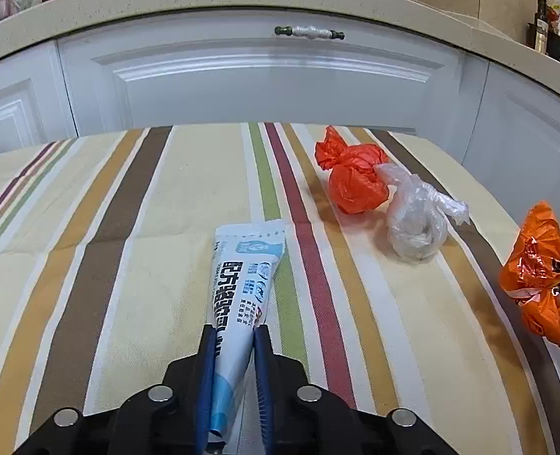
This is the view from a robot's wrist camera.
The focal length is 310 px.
[request] How far away does the surface at column 186, row 164 sit from the point where this was shot? A rough figure will do. Answer in a sentence.
[reply] The photo places the surface at column 186, row 164 at a depth of 28 cm.
[request] Less than 6 cm from the camera: is that where the surface at column 1, row 325 is?
[reply] no
[request] Taking 10 cm as the threshold, is the surface at column 241, row 217 beyond it from the camera?
[reply] yes
